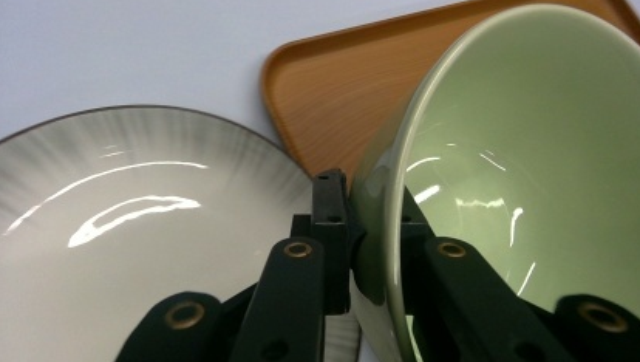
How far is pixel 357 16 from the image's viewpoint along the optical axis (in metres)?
0.246

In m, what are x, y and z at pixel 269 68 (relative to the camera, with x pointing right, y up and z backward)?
(-0.030, 0.067, -0.201)

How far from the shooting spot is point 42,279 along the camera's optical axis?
14.7 centimetres

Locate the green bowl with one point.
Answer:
(527, 150)

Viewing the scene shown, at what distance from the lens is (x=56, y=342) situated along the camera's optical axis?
0.143m

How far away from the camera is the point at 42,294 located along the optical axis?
0.477ft

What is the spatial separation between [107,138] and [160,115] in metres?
0.026

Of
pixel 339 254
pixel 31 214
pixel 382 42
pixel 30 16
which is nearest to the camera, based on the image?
pixel 339 254

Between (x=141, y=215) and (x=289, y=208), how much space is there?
0.239 feet

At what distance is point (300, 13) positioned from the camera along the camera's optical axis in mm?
232

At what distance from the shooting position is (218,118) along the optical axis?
0.537 ft

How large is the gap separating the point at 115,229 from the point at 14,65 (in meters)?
0.103

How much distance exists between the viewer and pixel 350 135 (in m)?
0.212

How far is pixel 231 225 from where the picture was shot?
0.172 m

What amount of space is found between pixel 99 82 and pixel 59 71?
2.0 cm

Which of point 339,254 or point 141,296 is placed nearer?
point 339,254

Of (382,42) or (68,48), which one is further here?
(382,42)

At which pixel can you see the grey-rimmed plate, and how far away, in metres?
(110, 228), 0.160 metres

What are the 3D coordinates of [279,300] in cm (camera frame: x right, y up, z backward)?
(-0.7, -2.1, -5.8)
